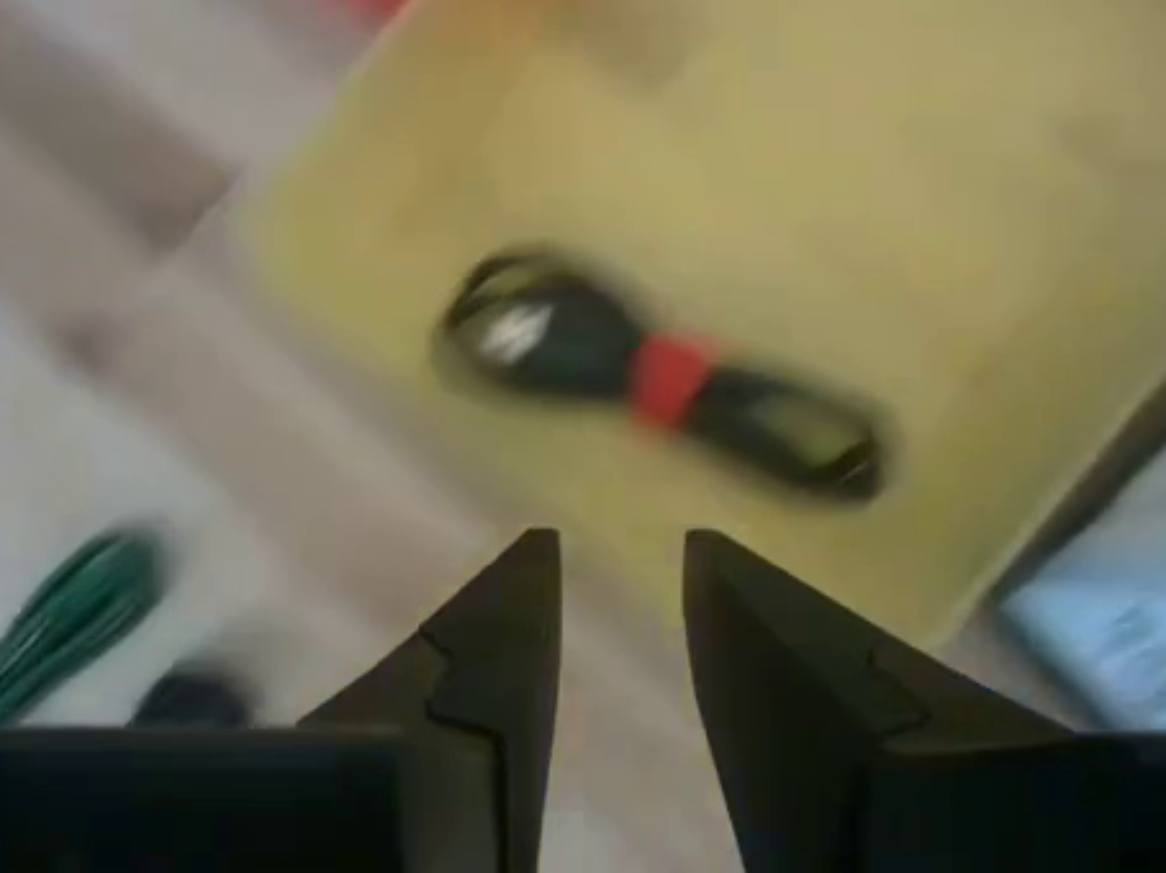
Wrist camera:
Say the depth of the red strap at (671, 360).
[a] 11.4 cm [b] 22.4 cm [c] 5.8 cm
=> b
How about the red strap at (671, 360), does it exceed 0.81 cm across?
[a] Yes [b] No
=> a
